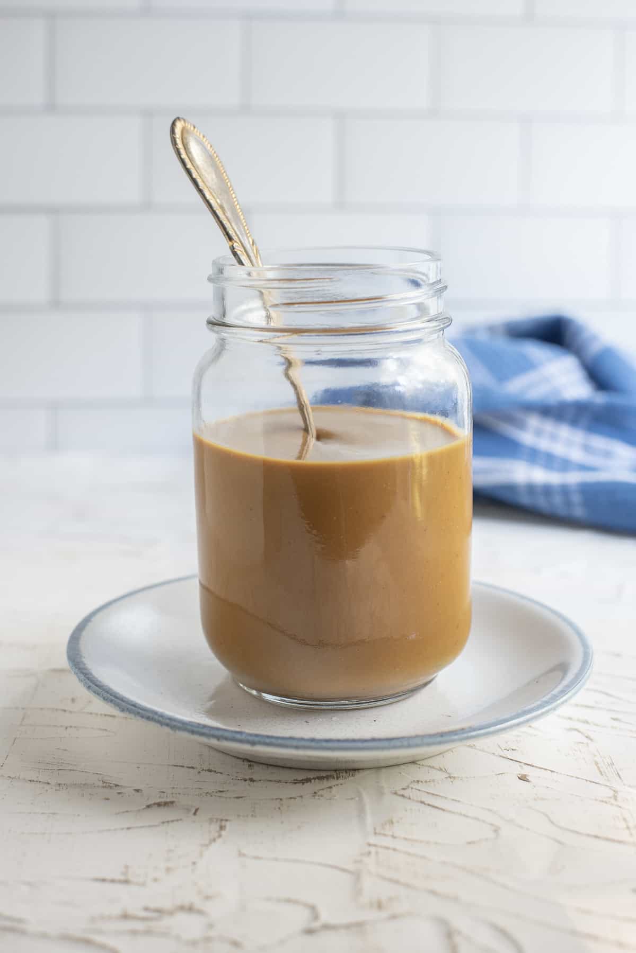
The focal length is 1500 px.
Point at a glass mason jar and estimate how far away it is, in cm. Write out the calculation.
Position in the image: (342, 492)
Edge pixels: (327, 248), (335, 705)
Size in pixels = √((335 - 327)² + (705 - 248)²) = 457 px
Physical size ≈ 13.3 cm
Depth = focal length · physical size / size in pixels = 1500 · 13.3 / 457 = 43.7 cm
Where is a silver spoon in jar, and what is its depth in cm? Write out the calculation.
Position in the image: (232, 234)
Edge pixels: (178, 116), (313, 442)
Size in pixels = √((313 - 178)² + (442 - 116)²) = 353 px
Physical size ≈ 10.1 cm
Depth = focal length · physical size / size in pixels = 1500 · 10.1 / 353 = 42.9 cm
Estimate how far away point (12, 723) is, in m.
0.460
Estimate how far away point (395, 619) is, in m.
0.433
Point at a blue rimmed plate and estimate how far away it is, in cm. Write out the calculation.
Position in the image: (243, 725)
Edge pixels: (71, 668), (579, 687)
Size in pixels = √((579 - 71)² + (687 - 668)²) = 508 px
Physical size ≈ 15.2 cm
Depth = focal length · physical size / size in pixels = 1500 · 15.2 / 508 = 44.9 cm
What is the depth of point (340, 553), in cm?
42.6
